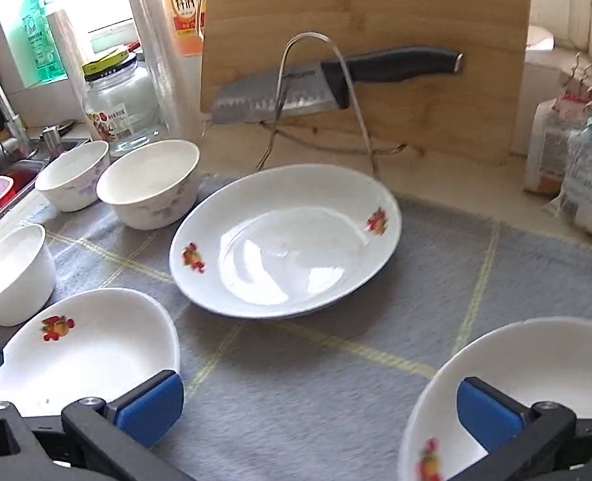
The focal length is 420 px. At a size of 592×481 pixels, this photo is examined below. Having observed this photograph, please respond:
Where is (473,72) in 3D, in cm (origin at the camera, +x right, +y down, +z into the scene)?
(13.8, -13.7, 30.0)

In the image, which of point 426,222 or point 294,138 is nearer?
point 426,222

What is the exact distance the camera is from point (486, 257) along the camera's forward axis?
0.999ft

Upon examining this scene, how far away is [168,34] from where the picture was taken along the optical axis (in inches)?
18.26

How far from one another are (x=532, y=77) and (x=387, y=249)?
24.5cm

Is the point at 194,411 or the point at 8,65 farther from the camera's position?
the point at 8,65

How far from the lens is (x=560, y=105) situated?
0.32m

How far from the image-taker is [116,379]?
0.27 metres

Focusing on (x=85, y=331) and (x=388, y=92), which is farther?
(x=388, y=92)

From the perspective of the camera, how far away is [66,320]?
30.5 cm

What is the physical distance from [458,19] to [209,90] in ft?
0.96

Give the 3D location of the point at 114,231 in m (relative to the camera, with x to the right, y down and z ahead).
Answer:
(-0.191, -0.012, 0.422)

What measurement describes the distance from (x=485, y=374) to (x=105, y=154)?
464mm

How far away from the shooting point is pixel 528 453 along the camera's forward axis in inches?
2.40

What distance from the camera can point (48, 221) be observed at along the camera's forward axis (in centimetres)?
48.2

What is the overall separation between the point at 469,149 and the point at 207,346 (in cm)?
25.4

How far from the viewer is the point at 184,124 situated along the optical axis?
0.54 meters
